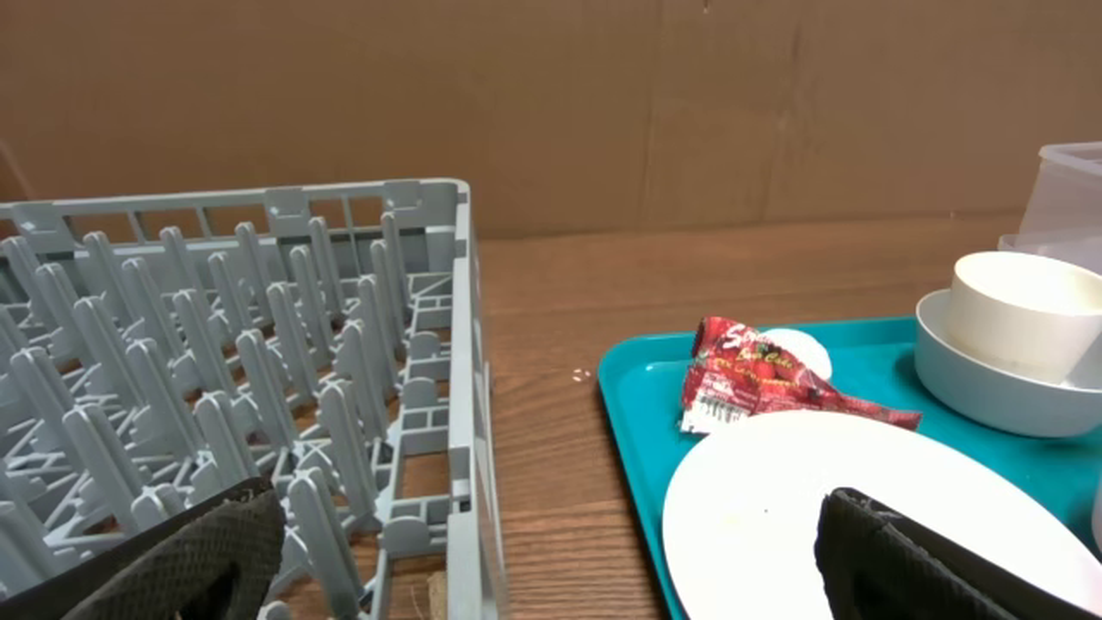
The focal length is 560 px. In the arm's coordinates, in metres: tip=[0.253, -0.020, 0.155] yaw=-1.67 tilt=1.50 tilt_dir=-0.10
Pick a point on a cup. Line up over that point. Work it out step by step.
Cup: pixel (1023, 317)
Where the gripper would land: below the picture
Offset right in the picture ≈ 0.253 m
Offset up in the picture ≈ 0.192 m
Picture right, in the arm's axes = (cos(yaw), sin(yaw)) = (cos(-1.67), sin(-1.67)) = (-0.099, -0.995)
Picture up, in the arm's axes = (-sin(yaw), cos(yaw)) = (0.995, -0.099)
Move = offset right · picture right + offset up · picture up = 0.253 · (-0.099, -0.995) + 0.192 · (0.995, -0.099) = (0.166, -0.271) m
Target = tip + move = (0.253, -0.020) + (0.166, -0.271) = (0.419, -0.291) m
Distance to move = √(0.166² + (-0.271)²) = 0.318 m
Lined up to begin with (within 0.02 m)? 0.318 ≥ 0.02, so no
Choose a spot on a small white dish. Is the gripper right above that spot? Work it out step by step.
Small white dish: pixel (755, 479)
Where the gripper would land: below the picture
Offset right in the picture ≈ 0.108 m
Offset up in the picture ≈ 0.148 m
Picture right, in the arm's axes = (cos(yaw), sin(yaw)) = (cos(-1.67), sin(-1.67)) = (-0.099, -0.995)
Picture up, in the arm's axes = (-sin(yaw), cos(yaw)) = (0.995, -0.099)
Move = offset right · picture right + offset up · picture up = 0.108 · (-0.099, -0.995) + 0.148 · (0.995, -0.099) = (0.137, -0.122) m
Target = tip + move = (0.253, -0.020) + (0.137, -0.122) = (0.390, -0.142) m
Distance to move = √(0.137² + (-0.122)²) = 0.183 m
Lined up (within 0.02 m)? 0.183 ≥ 0.02, so no
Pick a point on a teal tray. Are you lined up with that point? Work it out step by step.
Teal tray: pixel (1051, 465)
Where the gripper would land: below the picture
Offset right in the picture ≈ 0.285 m
Offset up in the picture ≈ 0.166 m
Picture right, in the arm's axes = (cos(yaw), sin(yaw)) = (cos(-1.67), sin(-1.67)) = (-0.099, -0.995)
Picture up, in the arm's axes = (-sin(yaw), cos(yaw)) = (0.995, -0.099)
Move = offset right · picture right + offset up · picture up = 0.285 · (-0.099, -0.995) + 0.166 · (0.995, -0.099) = (0.137, -0.300) m
Target = tip + move = (0.253, -0.020) + (0.137, -0.300) = (0.390, -0.320) m
Distance to move = √(0.137² + (-0.300)²) = 0.330 m
Lined up (within 0.02 m)? 0.330 ≥ 0.02, so no
